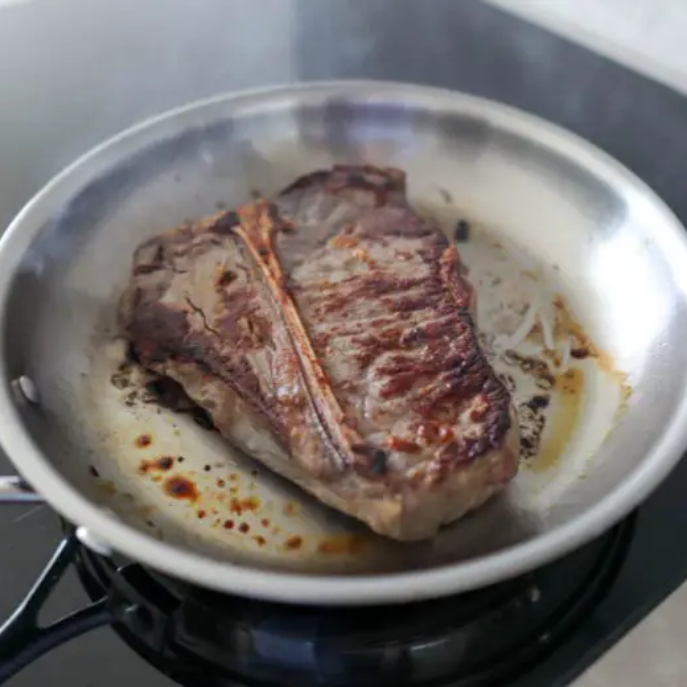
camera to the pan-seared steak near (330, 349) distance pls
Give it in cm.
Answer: 53.9 centimetres
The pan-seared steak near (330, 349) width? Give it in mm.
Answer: 115 millimetres
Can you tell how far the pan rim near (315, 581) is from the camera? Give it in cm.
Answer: 44.9 centimetres
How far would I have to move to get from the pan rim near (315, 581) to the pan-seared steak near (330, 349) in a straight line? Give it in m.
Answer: 0.117 metres
